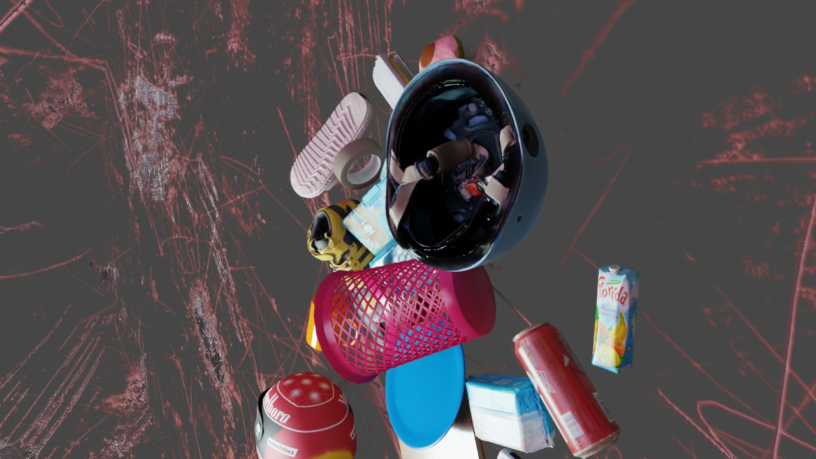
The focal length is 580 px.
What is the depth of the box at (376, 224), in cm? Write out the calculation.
Opposite edges: (384, 167), (413, 259)
Actual size across the line of sight ≈ 15.7 cm
Size in the image = √((413 - 384)² + (259 - 167)²) = 96 px
Depth = focal length · actual size / size in the image = 580 · 15.7 / 96 = 94.9 cm
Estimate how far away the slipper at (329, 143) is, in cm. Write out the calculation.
Opposite edges: (369, 102), (297, 194)
Actual size across the line of sight ≈ 22.2 cm
Size in the image = √((369 - 297)² + (194 - 102)²) = 117 px
Depth = focal length · actual size / size in the image = 580 · 22.2 / 117 = 110.1 cm
